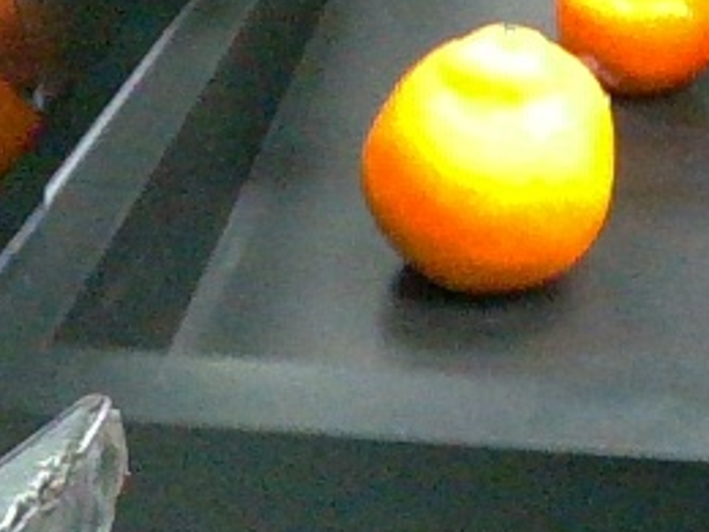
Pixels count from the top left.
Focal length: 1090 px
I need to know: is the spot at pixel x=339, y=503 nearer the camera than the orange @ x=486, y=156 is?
yep
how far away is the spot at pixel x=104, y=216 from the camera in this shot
30.2 cm.
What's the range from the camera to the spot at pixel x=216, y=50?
Approximately 40.1 cm.
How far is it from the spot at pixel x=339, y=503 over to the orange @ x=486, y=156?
I get 14.0 cm.
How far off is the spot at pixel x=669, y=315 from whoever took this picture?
Somewhere near 36.7 cm.
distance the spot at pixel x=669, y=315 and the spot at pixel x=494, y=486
They're about 15.5 cm apart.
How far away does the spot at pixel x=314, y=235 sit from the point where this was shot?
It's 41.0 cm away.
